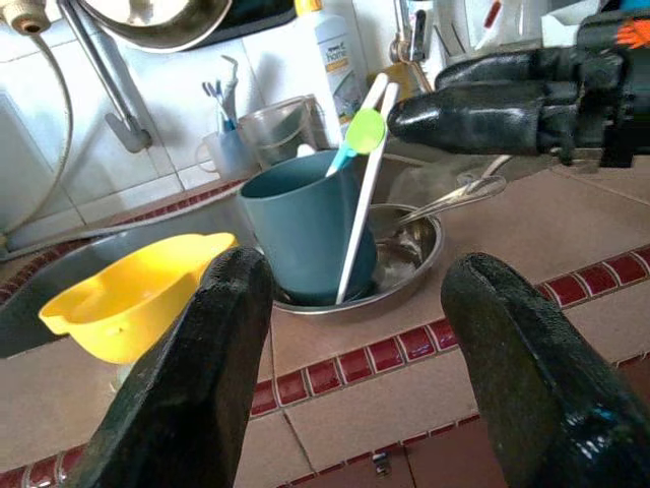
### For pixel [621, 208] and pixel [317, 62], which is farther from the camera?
pixel [317, 62]

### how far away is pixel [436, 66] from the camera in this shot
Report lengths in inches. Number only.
26.5

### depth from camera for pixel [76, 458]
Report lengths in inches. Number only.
9.6

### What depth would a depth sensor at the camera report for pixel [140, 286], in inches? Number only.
13.1

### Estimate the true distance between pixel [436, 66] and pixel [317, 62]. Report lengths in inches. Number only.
8.1

